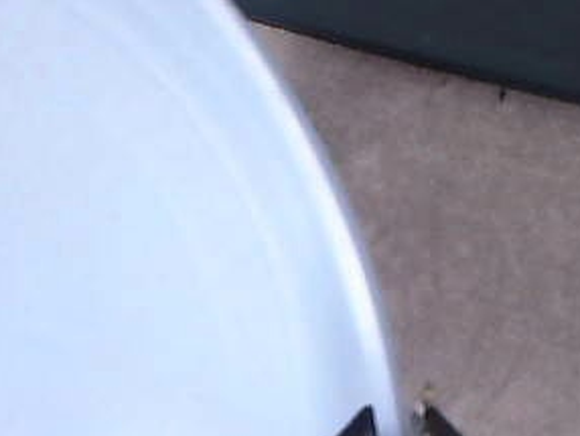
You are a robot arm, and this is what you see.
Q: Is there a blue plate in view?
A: yes
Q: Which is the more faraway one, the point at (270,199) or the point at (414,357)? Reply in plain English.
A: The more distant is the point at (414,357).
